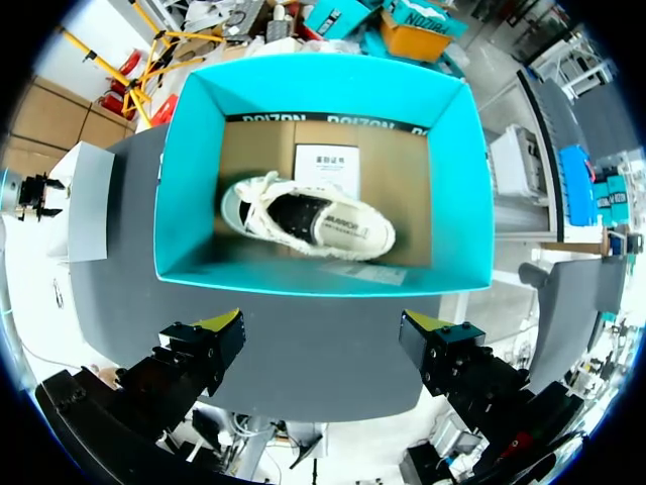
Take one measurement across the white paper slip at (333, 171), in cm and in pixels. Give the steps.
Physical span ≈ 11.0 cm
Edges: (294, 169), (360, 173)
Apparent span = √((360 − 294)² + (173 − 169)²) = 66 px
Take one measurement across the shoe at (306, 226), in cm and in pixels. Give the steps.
Physical span ≈ 8.2 cm
Edges: (300, 252), (316, 187)
Apparent span = √((316 − 300)² + (252 − 187)²) = 67 px
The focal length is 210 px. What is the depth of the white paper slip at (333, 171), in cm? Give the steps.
Depth = focal length × physical span ÷ apparent span = 210 × 11.0 ÷ 66 = 35.0 cm
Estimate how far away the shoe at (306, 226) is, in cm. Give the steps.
Depth = focal length × physical span ÷ apparent span = 210 × 8.2 ÷ 67 = 25.7 cm
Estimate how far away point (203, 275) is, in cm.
22.2
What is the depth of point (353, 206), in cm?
28.3
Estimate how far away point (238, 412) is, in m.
0.352
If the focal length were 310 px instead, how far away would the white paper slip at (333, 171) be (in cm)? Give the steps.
Depth = focal length × physical span ÷ apparent span = 310 × 11.0 ÷ 66 = 51.7 cm
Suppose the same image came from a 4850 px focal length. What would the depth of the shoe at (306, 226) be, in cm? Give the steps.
Depth = focal length × physical span ÷ apparent span = 4850 × 8.2 ÷ 67 = 593.6 cm
